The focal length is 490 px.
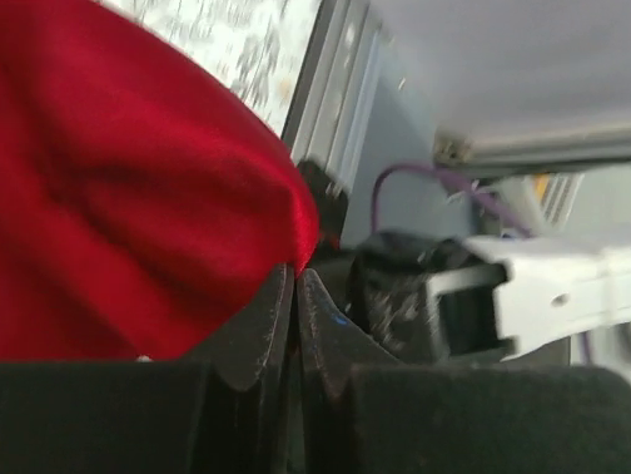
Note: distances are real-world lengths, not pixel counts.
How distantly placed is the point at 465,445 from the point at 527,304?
0.911 feet

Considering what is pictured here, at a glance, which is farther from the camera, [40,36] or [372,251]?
[372,251]

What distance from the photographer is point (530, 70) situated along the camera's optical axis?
20.25 inches

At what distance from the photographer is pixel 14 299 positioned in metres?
0.18

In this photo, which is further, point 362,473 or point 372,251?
point 372,251

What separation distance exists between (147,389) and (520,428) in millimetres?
24

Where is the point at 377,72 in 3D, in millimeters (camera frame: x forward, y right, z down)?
(499, 63, -169)

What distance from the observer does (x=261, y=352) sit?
0.271ft

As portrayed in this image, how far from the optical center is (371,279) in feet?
0.97

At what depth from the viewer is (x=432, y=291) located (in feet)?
0.91

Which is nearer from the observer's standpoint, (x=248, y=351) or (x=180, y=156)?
(x=248, y=351)

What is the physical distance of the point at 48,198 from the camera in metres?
0.18

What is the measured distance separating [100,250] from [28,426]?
0.538 ft

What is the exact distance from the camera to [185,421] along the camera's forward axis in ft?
0.10

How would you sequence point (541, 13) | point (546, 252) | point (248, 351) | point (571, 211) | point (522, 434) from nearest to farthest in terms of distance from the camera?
point (522, 434) → point (248, 351) → point (546, 252) → point (541, 13) → point (571, 211)

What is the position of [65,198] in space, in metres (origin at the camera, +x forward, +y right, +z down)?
(0.184, -0.096, -0.015)

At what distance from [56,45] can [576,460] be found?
7.43 inches

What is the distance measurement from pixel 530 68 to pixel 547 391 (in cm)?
55.3

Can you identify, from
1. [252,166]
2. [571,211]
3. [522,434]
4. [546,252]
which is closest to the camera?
[522,434]

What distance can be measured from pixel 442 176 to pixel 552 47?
0.20 m

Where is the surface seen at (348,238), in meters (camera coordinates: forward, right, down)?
(0.457, 0.030, 0.001)

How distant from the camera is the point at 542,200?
0.75 meters

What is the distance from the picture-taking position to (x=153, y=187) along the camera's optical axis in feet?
0.56
